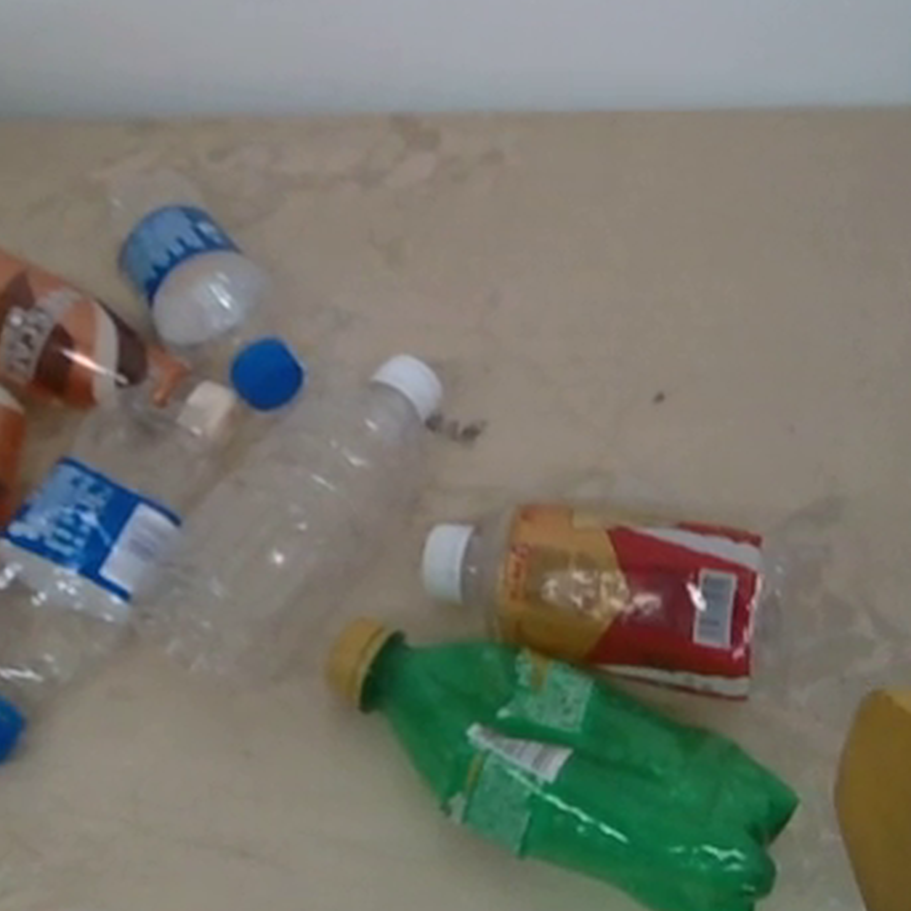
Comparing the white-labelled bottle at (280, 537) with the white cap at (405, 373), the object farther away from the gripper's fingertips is the white cap.
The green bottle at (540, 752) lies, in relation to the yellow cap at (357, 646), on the right side of it in the image.
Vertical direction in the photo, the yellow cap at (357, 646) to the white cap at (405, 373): up.
